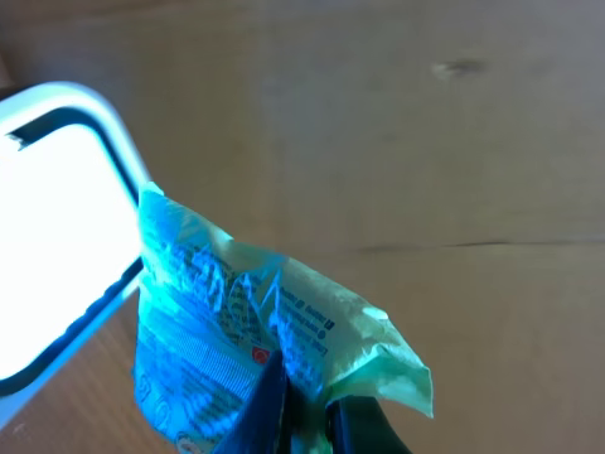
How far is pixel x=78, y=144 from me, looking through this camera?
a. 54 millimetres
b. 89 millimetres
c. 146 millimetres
c.
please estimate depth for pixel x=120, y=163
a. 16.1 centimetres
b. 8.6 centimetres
a.
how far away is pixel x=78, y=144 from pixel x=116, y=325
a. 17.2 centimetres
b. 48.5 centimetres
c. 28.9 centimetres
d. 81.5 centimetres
a.
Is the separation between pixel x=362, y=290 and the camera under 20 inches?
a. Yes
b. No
a.
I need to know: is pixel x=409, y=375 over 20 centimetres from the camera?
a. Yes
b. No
b.
